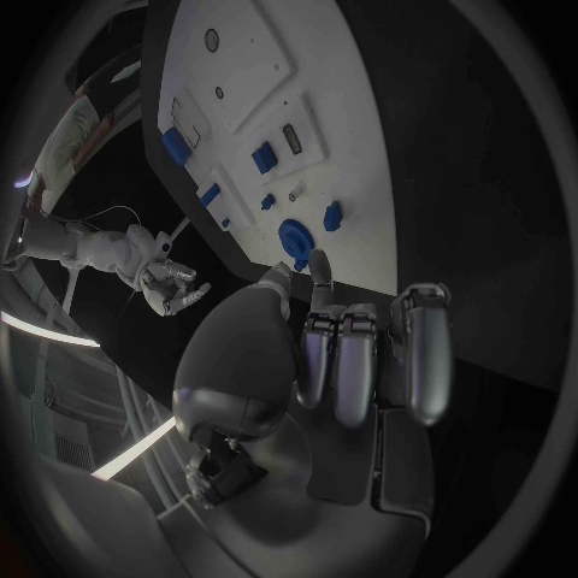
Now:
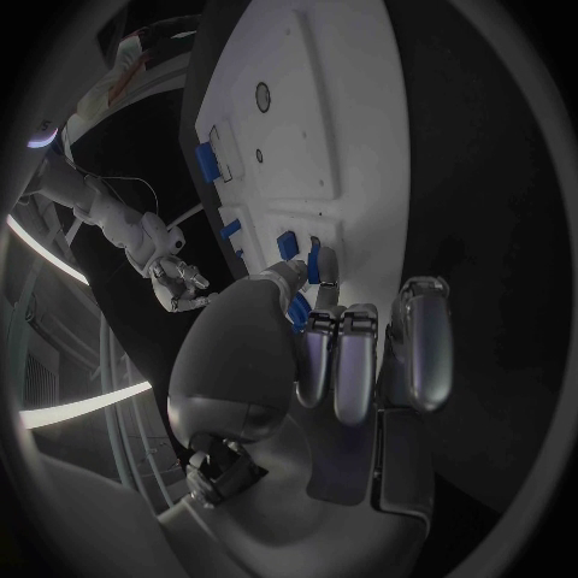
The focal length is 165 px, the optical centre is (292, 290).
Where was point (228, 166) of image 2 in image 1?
[194, 127]
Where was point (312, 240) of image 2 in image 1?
[285, 131]
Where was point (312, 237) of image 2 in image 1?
[284, 129]
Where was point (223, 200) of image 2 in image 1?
[198, 180]
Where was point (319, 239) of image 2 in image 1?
[290, 123]
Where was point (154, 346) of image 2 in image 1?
[172, 374]
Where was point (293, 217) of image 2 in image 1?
[263, 125]
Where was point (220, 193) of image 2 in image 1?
[194, 174]
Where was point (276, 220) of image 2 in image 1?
[249, 144]
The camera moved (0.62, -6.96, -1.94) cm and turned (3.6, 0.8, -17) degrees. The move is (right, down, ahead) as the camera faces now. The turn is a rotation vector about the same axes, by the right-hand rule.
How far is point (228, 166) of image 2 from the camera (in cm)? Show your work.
Match in image 1: (194, 127)
Lens distortion: too large to triangulate
Estimated depth ~ 19.4 cm
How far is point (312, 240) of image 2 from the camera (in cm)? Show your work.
Match in image 1: (285, 131)
Lens distortion: too large to triangulate
Estimated depth ~ 15.4 cm
